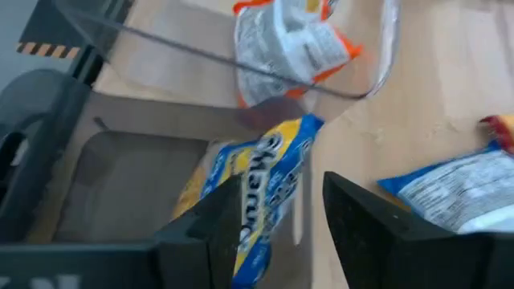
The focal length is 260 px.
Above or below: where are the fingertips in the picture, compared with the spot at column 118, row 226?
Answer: above
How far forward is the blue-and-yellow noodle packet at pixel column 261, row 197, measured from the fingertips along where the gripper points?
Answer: around 0.8 inches
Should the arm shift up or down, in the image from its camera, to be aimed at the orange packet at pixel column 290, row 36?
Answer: up
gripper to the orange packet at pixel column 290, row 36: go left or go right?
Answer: right
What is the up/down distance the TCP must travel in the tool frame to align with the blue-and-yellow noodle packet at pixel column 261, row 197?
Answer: down: 0.7 inches
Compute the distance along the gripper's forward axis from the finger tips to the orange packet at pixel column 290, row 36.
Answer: around 5.3 inches
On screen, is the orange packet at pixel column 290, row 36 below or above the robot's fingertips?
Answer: above
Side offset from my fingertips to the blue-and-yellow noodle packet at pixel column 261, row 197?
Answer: left: 0.3 inches
